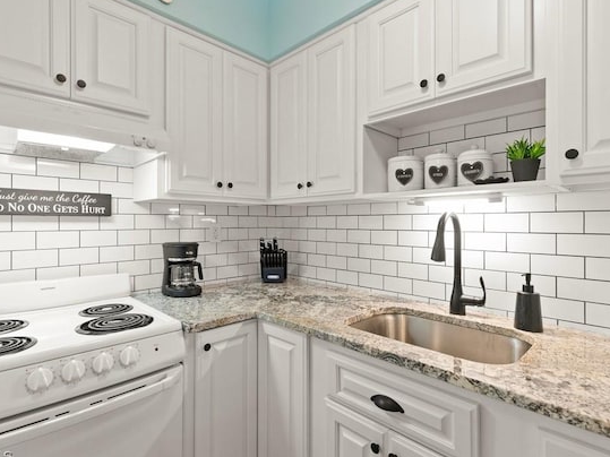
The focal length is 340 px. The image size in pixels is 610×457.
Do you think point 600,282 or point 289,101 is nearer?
point 600,282

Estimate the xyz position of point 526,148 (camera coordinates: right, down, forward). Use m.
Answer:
(0.81, -0.29, 1.28)

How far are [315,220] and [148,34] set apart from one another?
1377 millimetres

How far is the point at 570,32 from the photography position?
1074mm

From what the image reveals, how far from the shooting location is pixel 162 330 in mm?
1311

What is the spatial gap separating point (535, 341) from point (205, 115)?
177cm

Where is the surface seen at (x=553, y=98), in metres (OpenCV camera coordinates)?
(0.79, -0.41, 1.12)

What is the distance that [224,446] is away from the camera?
1508mm

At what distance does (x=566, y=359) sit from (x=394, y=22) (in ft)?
4.72

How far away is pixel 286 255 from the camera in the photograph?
2409 mm

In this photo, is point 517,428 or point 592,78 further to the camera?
point 592,78

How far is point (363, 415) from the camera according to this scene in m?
1.21

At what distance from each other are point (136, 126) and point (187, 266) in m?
0.77

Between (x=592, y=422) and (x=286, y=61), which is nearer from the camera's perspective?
(x=592, y=422)

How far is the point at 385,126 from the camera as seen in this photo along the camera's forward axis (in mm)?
1715

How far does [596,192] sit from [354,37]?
1216 mm

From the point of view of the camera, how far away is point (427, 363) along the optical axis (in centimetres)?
102

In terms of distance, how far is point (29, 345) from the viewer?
1101mm

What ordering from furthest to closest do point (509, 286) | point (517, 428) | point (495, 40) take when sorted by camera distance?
point (509, 286)
point (495, 40)
point (517, 428)

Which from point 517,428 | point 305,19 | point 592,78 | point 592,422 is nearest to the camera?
point 592,422

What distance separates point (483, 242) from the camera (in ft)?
5.21

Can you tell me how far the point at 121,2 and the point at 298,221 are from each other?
1534 millimetres

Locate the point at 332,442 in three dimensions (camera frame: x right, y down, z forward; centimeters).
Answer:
(10, 81, 131)
